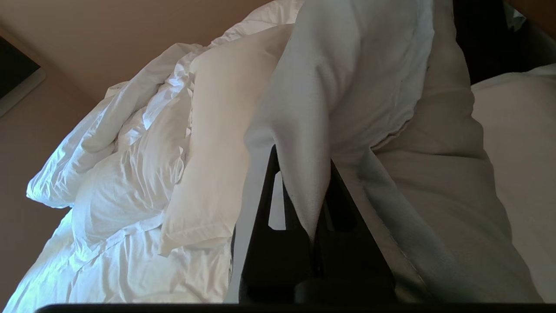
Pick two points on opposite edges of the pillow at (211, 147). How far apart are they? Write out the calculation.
Actual span ≈ 66.0 cm
Opposite edges: (184, 244), (244, 37)
Span in the image = √((244 - 184)² + (244 - 37)²) = 216 px
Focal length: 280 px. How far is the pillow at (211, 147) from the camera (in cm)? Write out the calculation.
Distance from the camera = focal length × actual span / span in the image = 280 × 66.0 / 216 = 85.6 cm
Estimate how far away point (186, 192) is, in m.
0.712
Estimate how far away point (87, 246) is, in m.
1.067
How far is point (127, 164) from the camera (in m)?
0.957
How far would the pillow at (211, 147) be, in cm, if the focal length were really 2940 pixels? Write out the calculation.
Distance from the camera = focal length × actual span / span in the image = 2940 × 66.0 / 216 = 898.3 cm
